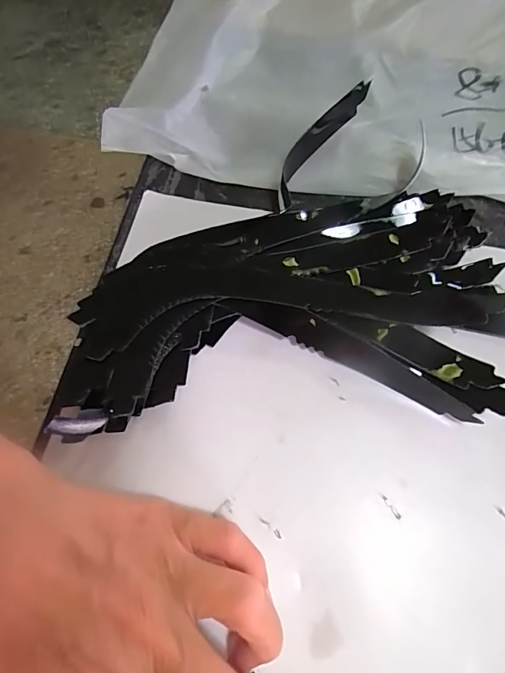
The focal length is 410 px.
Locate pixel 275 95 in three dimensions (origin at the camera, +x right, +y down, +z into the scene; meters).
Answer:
(0.017, -0.175, 0.297)

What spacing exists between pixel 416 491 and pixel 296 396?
0.073 metres

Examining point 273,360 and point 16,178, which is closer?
point 273,360

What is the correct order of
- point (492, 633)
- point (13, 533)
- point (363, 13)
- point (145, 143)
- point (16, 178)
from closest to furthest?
point (13, 533)
point (492, 633)
point (145, 143)
point (363, 13)
point (16, 178)

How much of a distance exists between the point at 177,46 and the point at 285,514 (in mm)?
323

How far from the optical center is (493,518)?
0.193 meters

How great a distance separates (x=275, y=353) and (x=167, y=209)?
11.9 centimetres

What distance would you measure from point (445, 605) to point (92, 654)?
145mm

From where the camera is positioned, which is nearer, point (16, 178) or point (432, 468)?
point (432, 468)

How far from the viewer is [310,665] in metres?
0.172

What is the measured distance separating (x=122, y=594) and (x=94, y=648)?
0.017 meters

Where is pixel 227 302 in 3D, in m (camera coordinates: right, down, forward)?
(-0.014, -0.018, 0.220)

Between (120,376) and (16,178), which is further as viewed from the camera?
(16,178)

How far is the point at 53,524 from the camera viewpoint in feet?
0.505

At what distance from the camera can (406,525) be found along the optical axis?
0.629 ft

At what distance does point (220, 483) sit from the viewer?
200 mm

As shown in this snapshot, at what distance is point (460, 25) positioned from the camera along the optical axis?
12.59 inches

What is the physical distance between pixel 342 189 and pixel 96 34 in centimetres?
185.4

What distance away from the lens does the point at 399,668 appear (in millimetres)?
172

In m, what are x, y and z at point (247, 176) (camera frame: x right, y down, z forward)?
(-0.004, -0.106, 0.270)

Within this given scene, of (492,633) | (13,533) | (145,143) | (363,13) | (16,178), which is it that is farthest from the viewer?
(16,178)

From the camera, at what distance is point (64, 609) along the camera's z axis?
0.462ft

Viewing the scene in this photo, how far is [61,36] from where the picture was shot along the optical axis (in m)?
1.654
